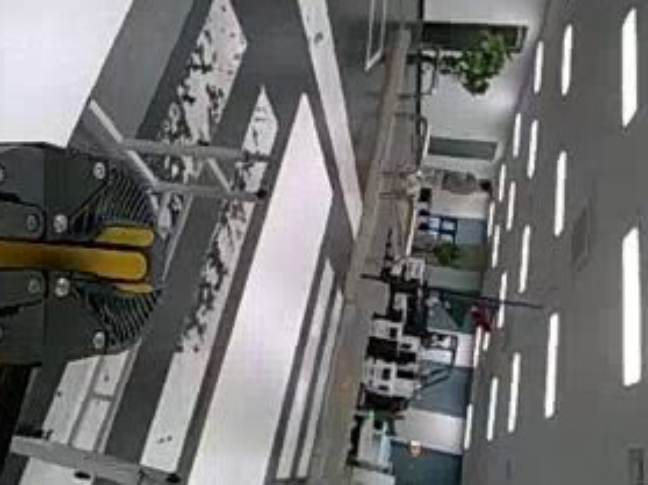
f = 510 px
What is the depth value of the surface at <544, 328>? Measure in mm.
Maybe 6574 millimeters.
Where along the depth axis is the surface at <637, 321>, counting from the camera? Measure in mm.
It's about 3764 millimeters away.
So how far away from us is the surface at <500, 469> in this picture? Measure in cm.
About 781.3 centimeters.
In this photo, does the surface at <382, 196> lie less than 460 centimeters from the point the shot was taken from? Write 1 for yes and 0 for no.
0
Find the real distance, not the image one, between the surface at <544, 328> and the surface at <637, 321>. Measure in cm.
roughly 290.9 centimeters
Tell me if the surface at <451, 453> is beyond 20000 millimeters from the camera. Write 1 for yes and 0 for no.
0
